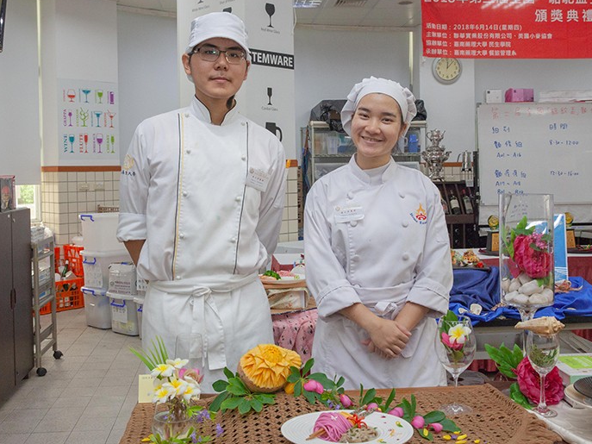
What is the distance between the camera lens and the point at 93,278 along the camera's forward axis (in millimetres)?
6628

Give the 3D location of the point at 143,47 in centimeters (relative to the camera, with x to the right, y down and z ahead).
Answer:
(-198, -226, 888)

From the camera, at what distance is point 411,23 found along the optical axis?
9.69m

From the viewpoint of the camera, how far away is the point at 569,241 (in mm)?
4858

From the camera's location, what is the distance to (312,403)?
1402 millimetres

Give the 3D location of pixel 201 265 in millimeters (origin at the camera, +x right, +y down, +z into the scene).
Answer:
(-281, 131, 2032)

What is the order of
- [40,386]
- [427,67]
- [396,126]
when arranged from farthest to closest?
[427,67] > [40,386] > [396,126]

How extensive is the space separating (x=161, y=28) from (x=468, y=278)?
6.82m

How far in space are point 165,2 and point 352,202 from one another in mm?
7139

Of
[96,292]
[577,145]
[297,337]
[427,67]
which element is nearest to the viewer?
[297,337]

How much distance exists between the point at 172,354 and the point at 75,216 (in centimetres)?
665

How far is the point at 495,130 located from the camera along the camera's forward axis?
7.39 m

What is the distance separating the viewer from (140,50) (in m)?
8.86

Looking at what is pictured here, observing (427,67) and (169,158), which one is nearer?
(169,158)

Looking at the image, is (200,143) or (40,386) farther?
(40,386)

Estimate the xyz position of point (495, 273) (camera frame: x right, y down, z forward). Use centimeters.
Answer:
(99, 26, 337)

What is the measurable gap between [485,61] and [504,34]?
15.8 feet

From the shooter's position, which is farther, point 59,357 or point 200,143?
point 59,357

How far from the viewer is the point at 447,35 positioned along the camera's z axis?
17.0 feet

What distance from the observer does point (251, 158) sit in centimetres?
214

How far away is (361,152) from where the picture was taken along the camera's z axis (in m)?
2.00

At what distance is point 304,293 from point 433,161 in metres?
4.90

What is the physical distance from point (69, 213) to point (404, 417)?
24.3 ft
